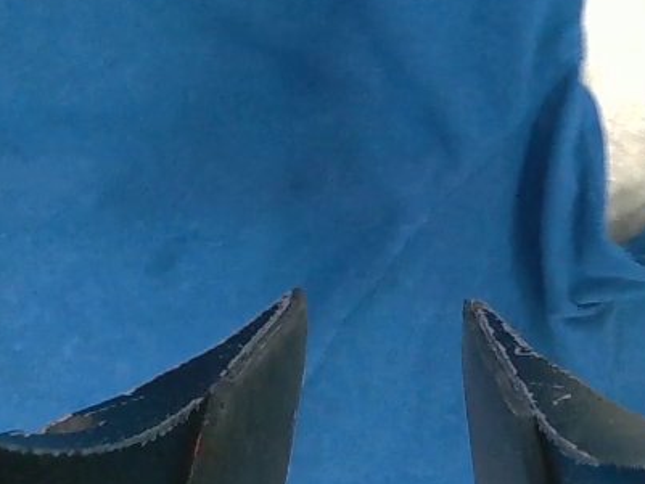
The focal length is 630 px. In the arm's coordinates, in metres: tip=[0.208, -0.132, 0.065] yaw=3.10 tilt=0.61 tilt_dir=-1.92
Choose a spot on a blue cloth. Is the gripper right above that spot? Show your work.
Blue cloth: pixel (208, 79)
Where the gripper would land: (353, 237)
Gap right in the picture ≈ -0.041 m
Gap up in the picture ≈ 0.050 m
Picture right, in the arm's axes = (cos(yaw), sin(yaw)) = (cos(3.10), sin(3.10)) = (-0.999, 0.042)
Picture up, in the arm's axes = (-sin(yaw), cos(yaw)) = (-0.042, -0.999)
Move = gap right × picture right + gap up × picture up = -0.041 × (-0.999, 0.042) + 0.050 × (-0.042, -0.999) = (0.039, -0.052) m
New position = tip + move = (0.208, -0.132) + (0.039, -0.052) = (0.247, -0.184) m
Length of the move = √(0.039² + (-0.052)²) = 0.065 m
Lined up (within 0.02 m)? 0.065 ≥ 0.02, so no
